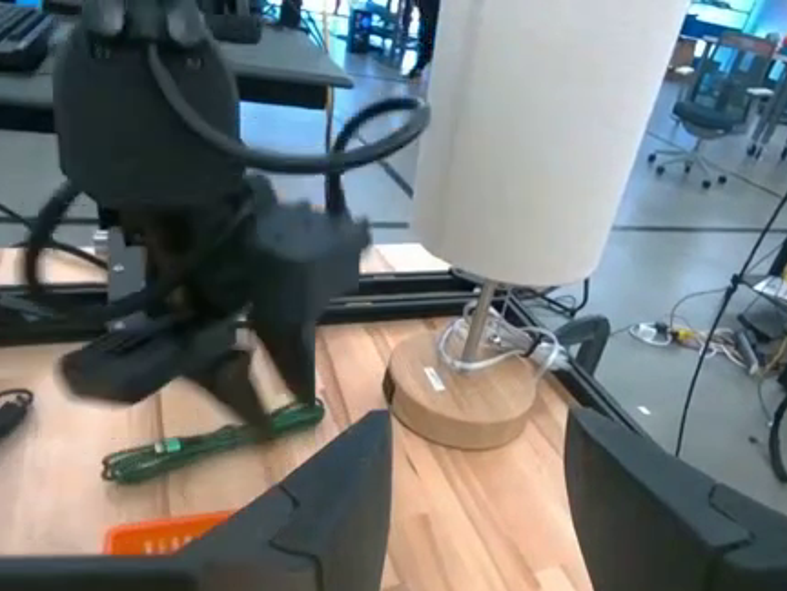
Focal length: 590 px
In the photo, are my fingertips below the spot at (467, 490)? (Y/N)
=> N.
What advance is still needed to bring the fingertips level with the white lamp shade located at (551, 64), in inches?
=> Approx. 11.3 inches.
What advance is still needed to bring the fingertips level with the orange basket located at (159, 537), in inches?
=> Approx. 6.8 inches.
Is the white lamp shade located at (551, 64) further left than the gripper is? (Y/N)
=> N.
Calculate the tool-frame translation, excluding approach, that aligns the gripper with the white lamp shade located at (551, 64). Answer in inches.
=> 2.4 inches to the right / 3.2 inches up.
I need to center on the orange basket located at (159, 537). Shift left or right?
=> Left.
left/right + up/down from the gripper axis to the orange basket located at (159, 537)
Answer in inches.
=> 6.4 inches to the left / 6.6 inches down.
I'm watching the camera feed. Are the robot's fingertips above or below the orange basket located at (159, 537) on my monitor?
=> Above.
